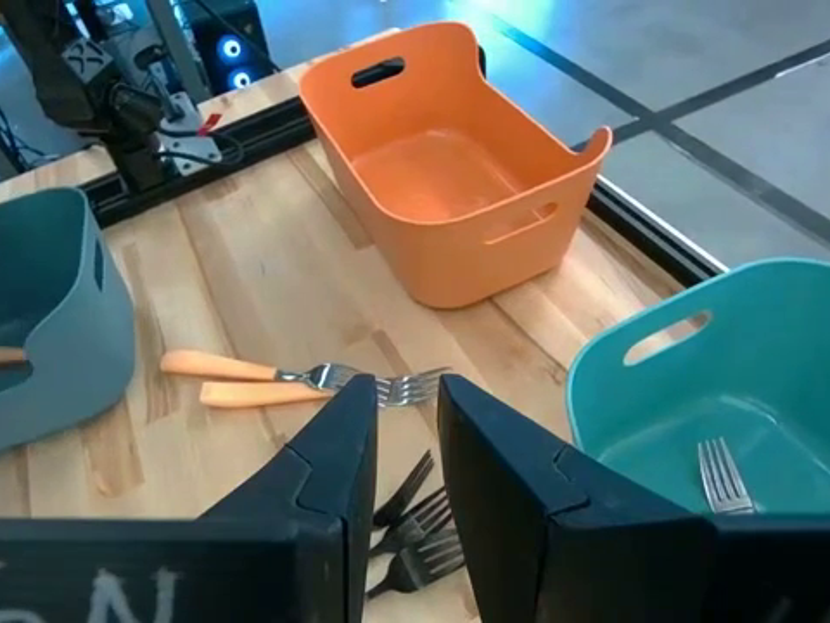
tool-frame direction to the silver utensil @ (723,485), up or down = down
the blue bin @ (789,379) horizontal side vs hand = right
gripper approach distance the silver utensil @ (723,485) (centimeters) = 19.1
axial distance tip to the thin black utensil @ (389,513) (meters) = 0.208
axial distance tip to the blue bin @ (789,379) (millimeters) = 217
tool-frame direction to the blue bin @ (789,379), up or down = down
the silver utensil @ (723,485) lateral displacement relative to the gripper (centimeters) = right 21.2
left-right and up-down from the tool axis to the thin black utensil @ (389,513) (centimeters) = right 0.6, down 20.4
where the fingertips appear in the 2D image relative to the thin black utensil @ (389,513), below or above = above
